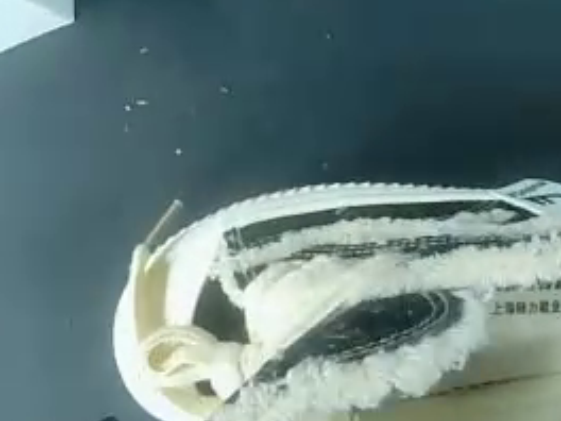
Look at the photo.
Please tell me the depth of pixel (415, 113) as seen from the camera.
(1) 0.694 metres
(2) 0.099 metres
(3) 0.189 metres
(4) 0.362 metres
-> (3)
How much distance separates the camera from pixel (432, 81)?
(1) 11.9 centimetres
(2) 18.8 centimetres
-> (2)
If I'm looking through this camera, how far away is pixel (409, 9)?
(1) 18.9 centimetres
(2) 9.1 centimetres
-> (1)
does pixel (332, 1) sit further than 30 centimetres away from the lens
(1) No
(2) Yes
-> (1)
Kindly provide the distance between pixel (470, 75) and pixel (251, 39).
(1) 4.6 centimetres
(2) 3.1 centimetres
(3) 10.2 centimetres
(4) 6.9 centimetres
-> (3)
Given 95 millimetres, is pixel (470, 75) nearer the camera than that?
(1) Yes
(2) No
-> (2)
